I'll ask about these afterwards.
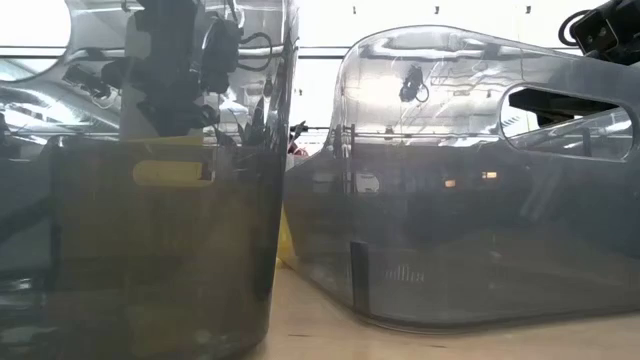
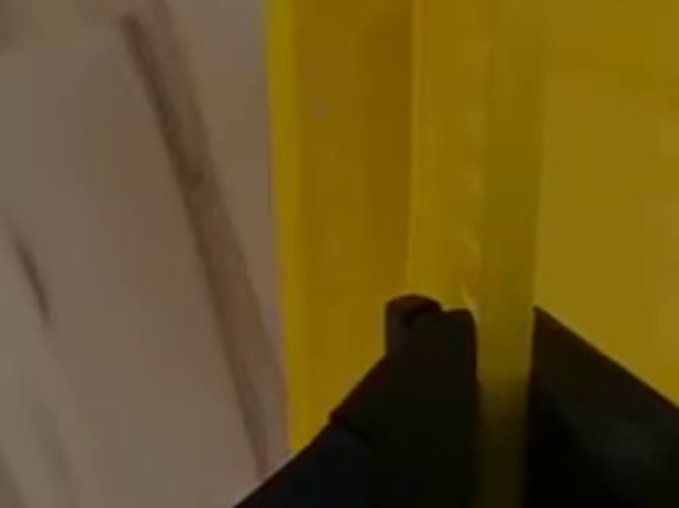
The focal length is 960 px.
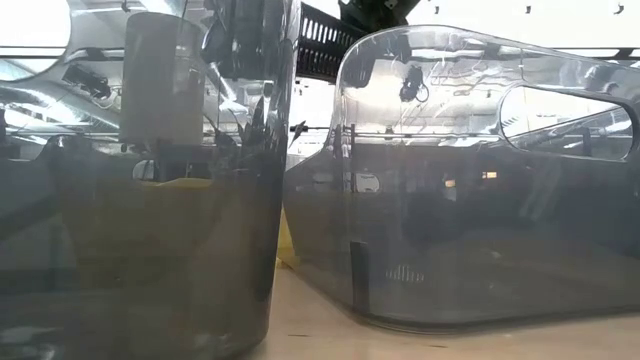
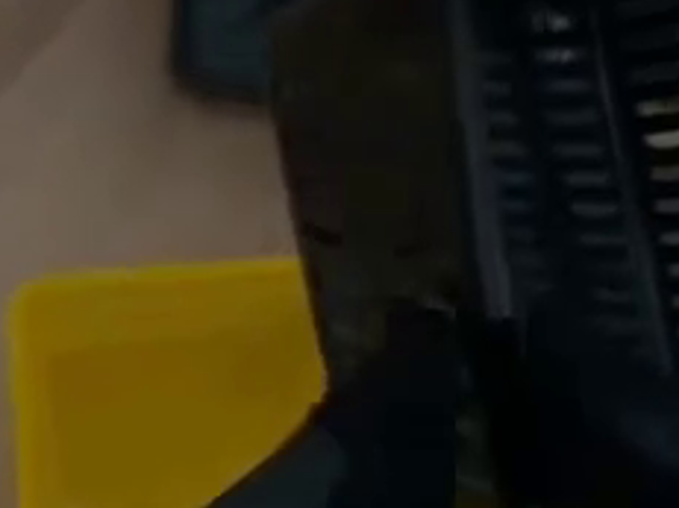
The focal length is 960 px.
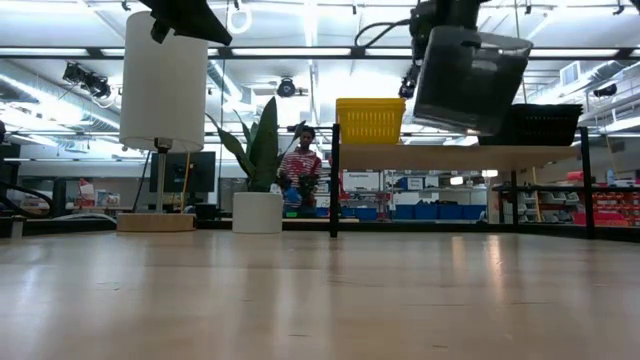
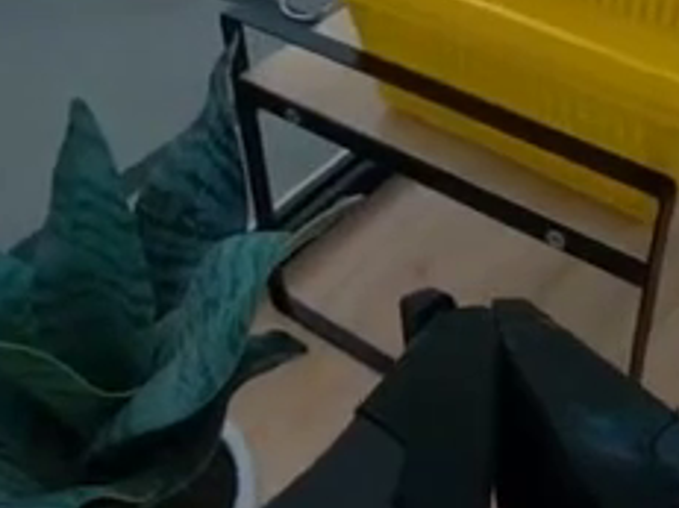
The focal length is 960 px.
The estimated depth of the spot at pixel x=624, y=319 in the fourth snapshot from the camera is 156 mm.
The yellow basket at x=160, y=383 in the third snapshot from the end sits 317 mm from the camera.
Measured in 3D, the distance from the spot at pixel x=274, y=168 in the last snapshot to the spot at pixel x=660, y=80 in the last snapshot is 323 mm.
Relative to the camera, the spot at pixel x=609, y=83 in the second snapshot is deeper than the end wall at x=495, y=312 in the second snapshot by 77 mm.
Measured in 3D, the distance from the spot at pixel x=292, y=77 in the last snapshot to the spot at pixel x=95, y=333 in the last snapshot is 153 mm.
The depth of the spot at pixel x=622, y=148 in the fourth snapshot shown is 155 mm.
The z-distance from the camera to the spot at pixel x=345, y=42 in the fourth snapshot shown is 129 mm.
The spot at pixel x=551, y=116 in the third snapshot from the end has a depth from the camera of 155 mm.
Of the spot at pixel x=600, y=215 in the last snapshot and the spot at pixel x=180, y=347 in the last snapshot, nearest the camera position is the spot at pixel x=180, y=347 in the last snapshot.
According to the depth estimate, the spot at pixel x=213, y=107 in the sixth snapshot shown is 311 mm from the camera.
